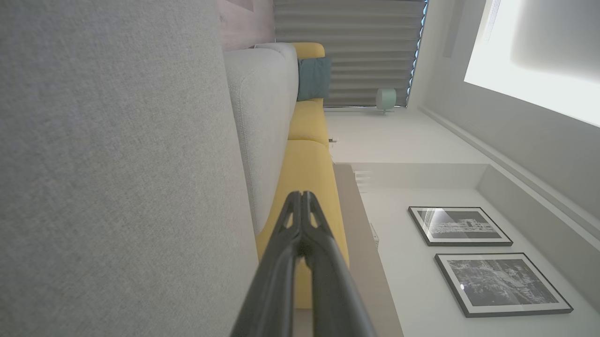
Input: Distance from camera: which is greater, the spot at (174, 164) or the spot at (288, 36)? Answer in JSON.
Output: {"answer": "spot at (288, 36)"}
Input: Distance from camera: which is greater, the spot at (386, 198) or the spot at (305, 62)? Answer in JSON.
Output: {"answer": "spot at (305, 62)"}
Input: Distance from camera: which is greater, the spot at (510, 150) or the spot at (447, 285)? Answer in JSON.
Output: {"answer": "spot at (510, 150)"}
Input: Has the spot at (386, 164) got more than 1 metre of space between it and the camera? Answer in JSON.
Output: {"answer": true}
